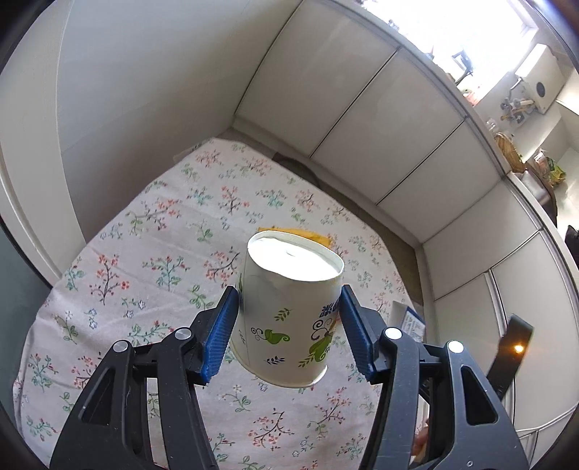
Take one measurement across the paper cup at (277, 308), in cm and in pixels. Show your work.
Actual size ≈ 5.0 cm
Edge pixels: (241, 301), (336, 320)
Size in pixels = √((336 − 241)² + (320 − 301)²) = 97 px
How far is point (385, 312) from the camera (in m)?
0.38
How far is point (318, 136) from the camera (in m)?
0.87
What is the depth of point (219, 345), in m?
0.08
